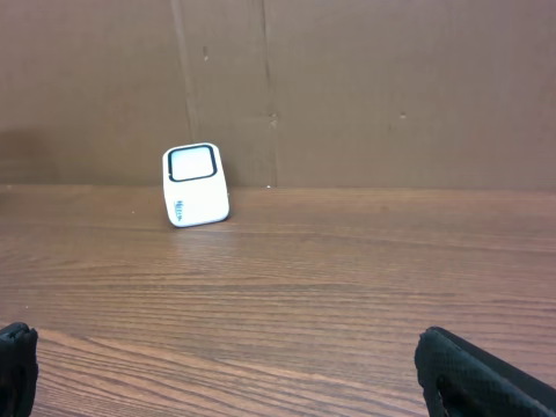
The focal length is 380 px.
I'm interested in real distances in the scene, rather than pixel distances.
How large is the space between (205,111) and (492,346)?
0.504 metres

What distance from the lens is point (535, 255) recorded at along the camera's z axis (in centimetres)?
43.1

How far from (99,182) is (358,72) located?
543 mm

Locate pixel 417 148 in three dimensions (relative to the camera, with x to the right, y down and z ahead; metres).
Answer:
(0.203, -0.088, 0.576)

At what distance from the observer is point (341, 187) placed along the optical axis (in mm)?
629

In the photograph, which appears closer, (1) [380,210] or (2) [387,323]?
(2) [387,323]

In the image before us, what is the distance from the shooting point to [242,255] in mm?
466

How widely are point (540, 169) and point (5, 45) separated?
3.018 ft

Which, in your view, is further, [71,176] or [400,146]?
[71,176]

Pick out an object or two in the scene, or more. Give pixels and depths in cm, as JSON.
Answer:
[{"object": "white scanner", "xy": [196, 187], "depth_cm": 52.7}]

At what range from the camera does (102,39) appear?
0.608m

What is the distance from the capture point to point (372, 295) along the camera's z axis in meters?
0.385

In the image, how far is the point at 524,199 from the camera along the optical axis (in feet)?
1.795

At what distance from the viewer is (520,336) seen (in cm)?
33.1

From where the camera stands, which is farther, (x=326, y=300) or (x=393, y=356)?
(x=326, y=300)

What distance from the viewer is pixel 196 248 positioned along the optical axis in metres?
0.487

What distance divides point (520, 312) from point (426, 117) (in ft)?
0.975

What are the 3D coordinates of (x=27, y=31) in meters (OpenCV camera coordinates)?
(-0.457, -0.323, 0.634)
